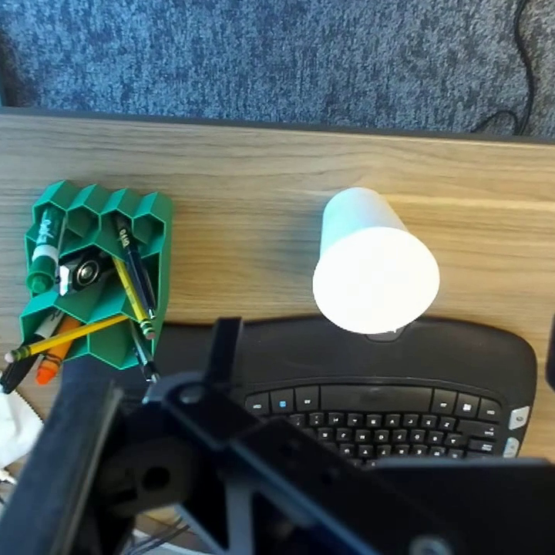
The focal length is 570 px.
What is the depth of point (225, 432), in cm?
10.3
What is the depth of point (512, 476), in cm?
9.6
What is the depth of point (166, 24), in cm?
109.5
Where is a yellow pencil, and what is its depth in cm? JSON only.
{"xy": [83, 330], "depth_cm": 42.5}
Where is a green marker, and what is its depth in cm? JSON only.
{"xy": [42, 272], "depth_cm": 37.9}
